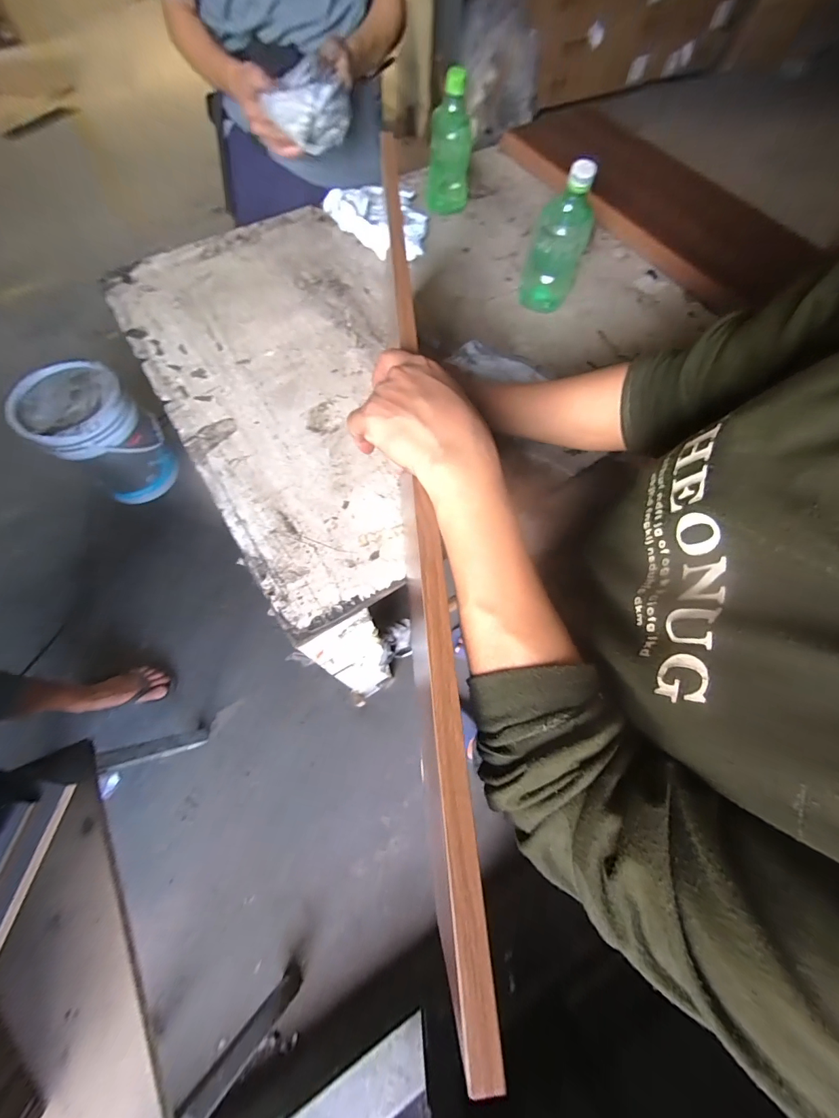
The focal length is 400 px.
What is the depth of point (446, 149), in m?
0.71
